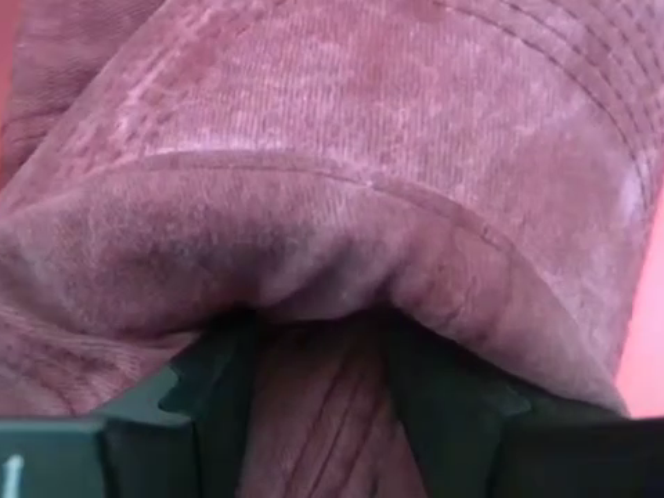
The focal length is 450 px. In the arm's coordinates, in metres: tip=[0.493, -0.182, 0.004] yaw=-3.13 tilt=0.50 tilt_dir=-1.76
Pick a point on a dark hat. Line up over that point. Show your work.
Dark hat: at (318, 180)
Spot straight below the gripper: (323, 331)
Error right in the picture ≈ -0.008 m
Error up in the picture ≈ 0.025 m
Picture right, in the arm's axes = (cos(yaw), sin(yaw)) = (cos(-3.13), sin(-3.13)) = (-1.000, -0.012)
Picture up, in the arm's axes = (-sin(yaw), cos(yaw)) = (0.012, -1.000)
Move = error right · picture right + error up · picture up = -0.008 · (-1.000, -0.012) + 0.025 · (0.012, -1.000) = (0.008, -0.025) m
Target = tip + move = (0.493, -0.182) + (0.008, -0.025) = (0.501, -0.207) m
Length of the move = √(0.008² + (-0.025)²) = 0.026 m
Lined up before moving (within 0.02 m)? 0.026 ≥ 0.02, so no
